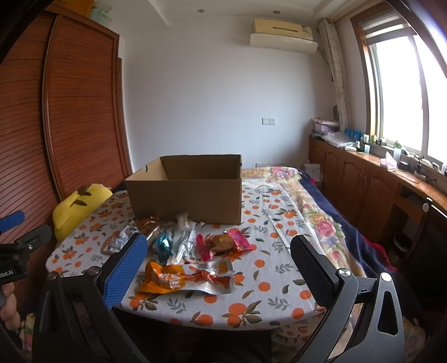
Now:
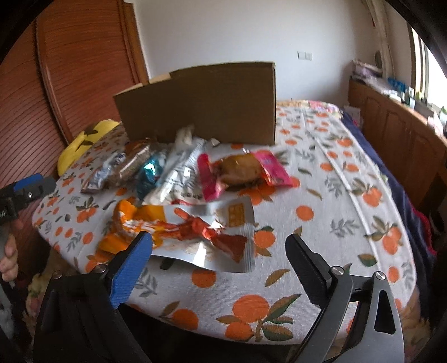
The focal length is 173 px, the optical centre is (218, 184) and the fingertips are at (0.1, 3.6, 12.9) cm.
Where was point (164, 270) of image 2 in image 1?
[187, 298]
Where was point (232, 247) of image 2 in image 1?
[223, 282]
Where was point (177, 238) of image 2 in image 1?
[193, 281]
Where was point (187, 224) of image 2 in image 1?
[198, 273]
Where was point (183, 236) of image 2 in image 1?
[197, 279]
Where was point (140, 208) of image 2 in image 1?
[165, 266]
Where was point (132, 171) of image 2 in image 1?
[150, 242]
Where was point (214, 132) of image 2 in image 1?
[200, 216]
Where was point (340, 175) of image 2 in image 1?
[282, 239]
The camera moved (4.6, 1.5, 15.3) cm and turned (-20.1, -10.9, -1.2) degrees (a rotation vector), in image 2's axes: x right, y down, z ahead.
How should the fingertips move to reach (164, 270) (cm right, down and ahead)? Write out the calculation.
In image 1: (187, 298)
Lens distortion: large, but it mostly cancels out here
Corrected for the turn = (187, 298) rotated by (20.1, 10.9, 1.2) degrees = (221, 224)
Parallax in x = 221 − 164 = 57 px
Pixels from centre = 221 − 218 = 3 px
Depth = (focal length × move right − pixels from centre × move ahead) ÷ parallax = (173 × 4.6 − 3 × 15.3) ÷ 57 = (795.8 − 45.9) ÷ 57 = 749.9 ÷ 57 = 13.2 cm
Right of the camera ≈ -4.8 cm
Down from the camera ≈ 7.5 cm
Offset = (right, down, depth) − fingertips = (-4.8, 7.5, 13.2) − (0.1, 3.6, 12.9) = (-4.9, 3.9, 0.3) cm
Between the fingers? no
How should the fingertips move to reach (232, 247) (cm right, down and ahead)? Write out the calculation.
In image 1: (223, 282)
Lens distortion: too large to triangulate
Estimated depth ≈ 13.5 cm
Right of the camera ≈ 1.1 cm
Down from the camera ≈ 5.2 cm
Offset = (right, down, depth) − fingertips = (1.1, 5.2, 13.5) − (0.1, 3.6, 12.9) = (1.0, 1.6, 0.6) cm
Between the fingers? maybe
